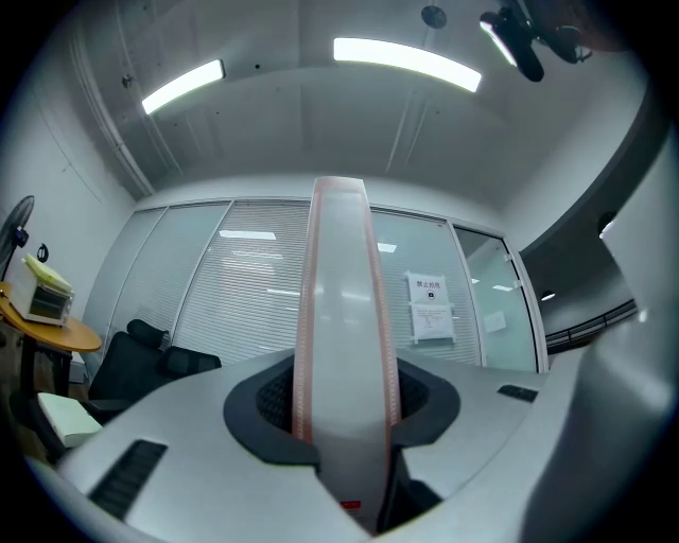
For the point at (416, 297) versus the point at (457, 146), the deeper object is the point at (457, 146).
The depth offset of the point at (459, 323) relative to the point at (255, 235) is -24 centimeters.
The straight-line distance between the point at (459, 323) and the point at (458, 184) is 188 centimeters.
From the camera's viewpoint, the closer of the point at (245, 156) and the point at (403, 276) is the point at (403, 276).
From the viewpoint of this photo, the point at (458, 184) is 170 centimeters away.
